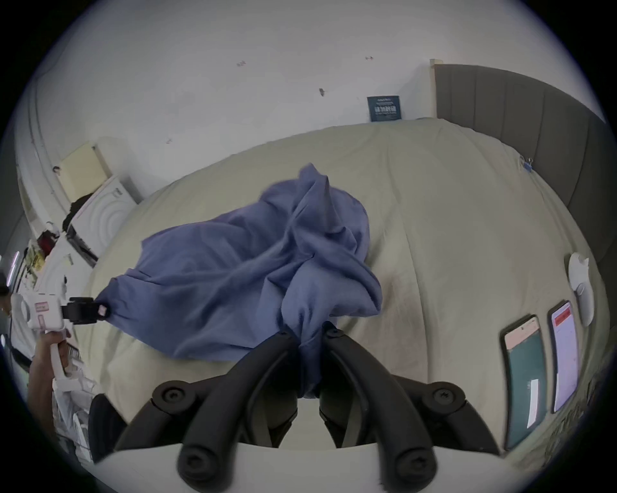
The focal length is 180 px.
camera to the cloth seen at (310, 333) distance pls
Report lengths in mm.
96
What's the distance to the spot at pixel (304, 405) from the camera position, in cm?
13.2
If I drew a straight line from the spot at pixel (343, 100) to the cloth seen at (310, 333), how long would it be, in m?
1.011
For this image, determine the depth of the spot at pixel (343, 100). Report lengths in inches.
28.1
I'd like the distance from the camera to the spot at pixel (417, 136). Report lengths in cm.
44.0
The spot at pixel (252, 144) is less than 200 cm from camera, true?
Yes
